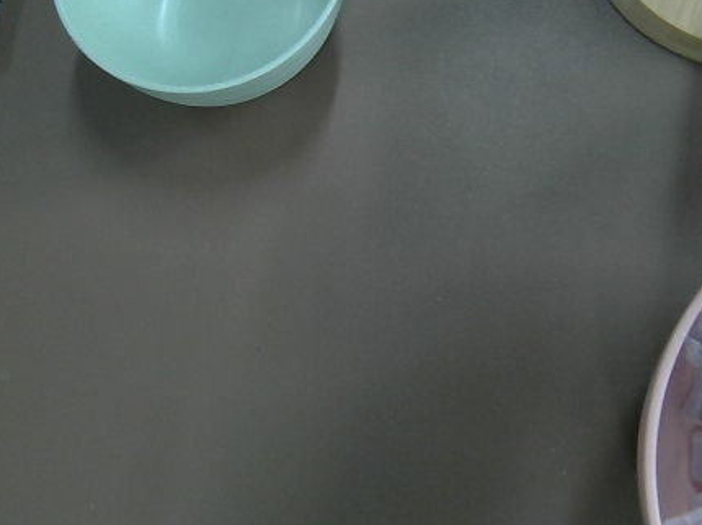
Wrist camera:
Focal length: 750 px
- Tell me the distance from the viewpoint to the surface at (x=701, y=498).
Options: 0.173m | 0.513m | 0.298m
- 0.298m
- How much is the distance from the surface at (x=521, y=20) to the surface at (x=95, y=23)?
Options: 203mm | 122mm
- 203mm
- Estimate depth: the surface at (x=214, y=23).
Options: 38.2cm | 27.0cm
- 38.2cm
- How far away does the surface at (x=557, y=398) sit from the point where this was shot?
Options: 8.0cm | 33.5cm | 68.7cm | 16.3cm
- 33.5cm
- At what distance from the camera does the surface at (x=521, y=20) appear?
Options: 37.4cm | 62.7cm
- 37.4cm
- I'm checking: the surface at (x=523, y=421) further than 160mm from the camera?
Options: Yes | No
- Yes
